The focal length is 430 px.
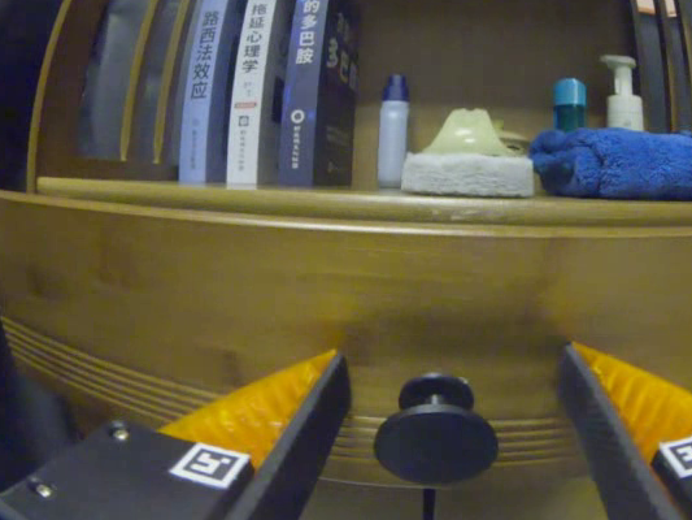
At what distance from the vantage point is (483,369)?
16.5cm

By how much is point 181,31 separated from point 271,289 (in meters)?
0.344

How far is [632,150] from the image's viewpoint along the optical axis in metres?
0.202

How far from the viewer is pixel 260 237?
0.569 ft

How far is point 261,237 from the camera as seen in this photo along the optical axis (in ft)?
0.568

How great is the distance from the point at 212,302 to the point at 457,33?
500 millimetres

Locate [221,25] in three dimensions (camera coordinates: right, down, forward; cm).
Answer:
(-14.4, -25.9, 35.9)

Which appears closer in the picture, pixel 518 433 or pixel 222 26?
pixel 518 433

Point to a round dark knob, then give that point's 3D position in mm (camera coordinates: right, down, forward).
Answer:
(435,430), at (25, 65, 128)

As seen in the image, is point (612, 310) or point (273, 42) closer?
point (612, 310)

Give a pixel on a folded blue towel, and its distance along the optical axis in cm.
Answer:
(662, 164), 19.6 cm

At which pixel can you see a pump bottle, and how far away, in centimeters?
(621,92), 37.3 centimeters

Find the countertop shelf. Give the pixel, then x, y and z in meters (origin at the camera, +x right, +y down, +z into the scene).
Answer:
(442,207), at (0.039, -0.025, 0.170)

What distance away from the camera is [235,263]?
17.8 cm

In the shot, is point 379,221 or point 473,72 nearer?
point 379,221

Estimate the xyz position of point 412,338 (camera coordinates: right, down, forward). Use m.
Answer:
(0.025, 0.037, 0.168)

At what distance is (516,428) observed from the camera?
16.8cm

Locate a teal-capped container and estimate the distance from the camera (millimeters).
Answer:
(569, 103), 378 millimeters

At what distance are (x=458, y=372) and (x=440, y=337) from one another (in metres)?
0.020

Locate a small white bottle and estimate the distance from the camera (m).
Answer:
[394, 130], 0.418 m

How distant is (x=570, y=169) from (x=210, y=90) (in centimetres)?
33.6

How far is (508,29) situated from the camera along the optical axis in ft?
1.487

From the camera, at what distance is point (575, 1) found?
42.0 cm
